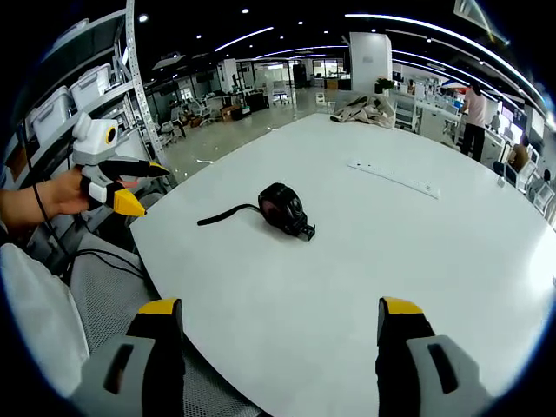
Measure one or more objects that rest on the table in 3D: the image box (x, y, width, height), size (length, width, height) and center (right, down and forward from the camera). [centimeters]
1. black tape measure: [197, 182, 118, 59]; [22.6, 5.2, 8.4]; [-4.7, 1.1, 34.6] cm

